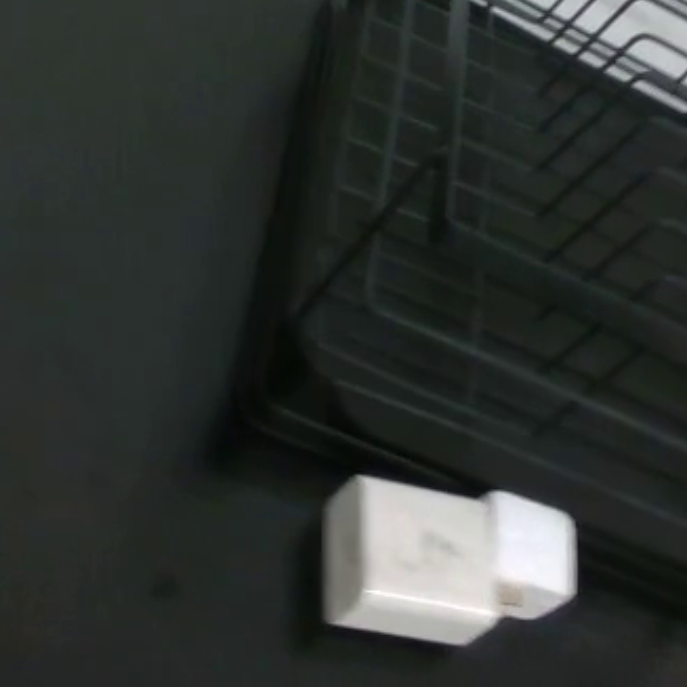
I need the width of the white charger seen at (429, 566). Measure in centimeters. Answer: About 5.2 centimeters.
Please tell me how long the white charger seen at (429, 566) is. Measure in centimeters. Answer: About 9.8 centimeters.
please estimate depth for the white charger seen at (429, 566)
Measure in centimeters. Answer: About 45.9 centimeters.
